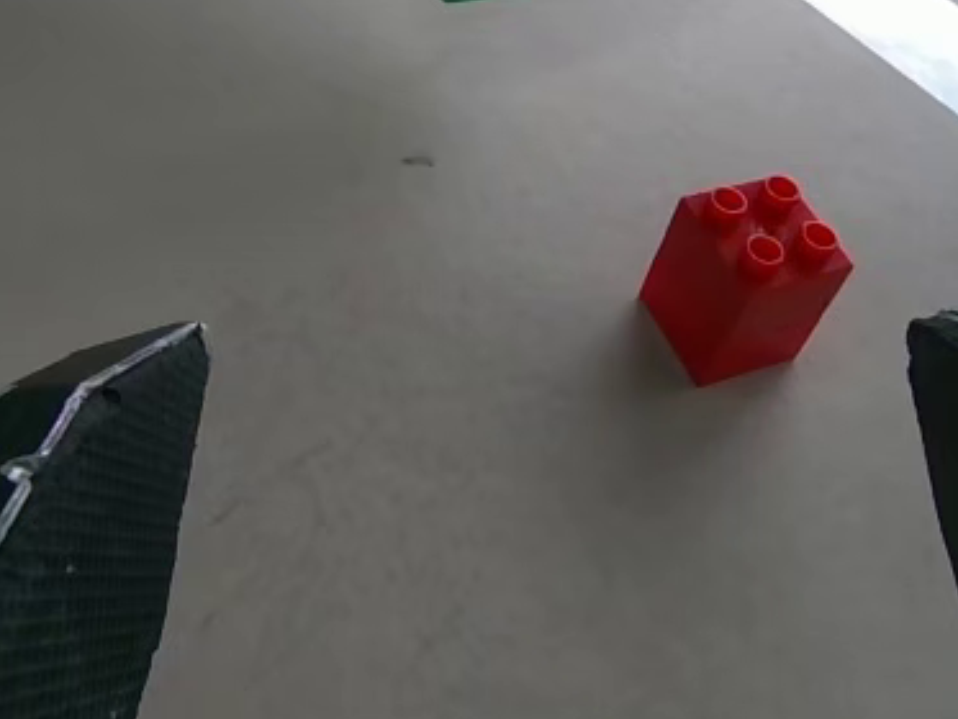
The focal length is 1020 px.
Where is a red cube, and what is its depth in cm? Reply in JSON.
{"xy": [743, 276], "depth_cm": 22.0}
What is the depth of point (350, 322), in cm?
23.7
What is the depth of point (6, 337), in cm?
22.0
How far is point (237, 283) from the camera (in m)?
0.240
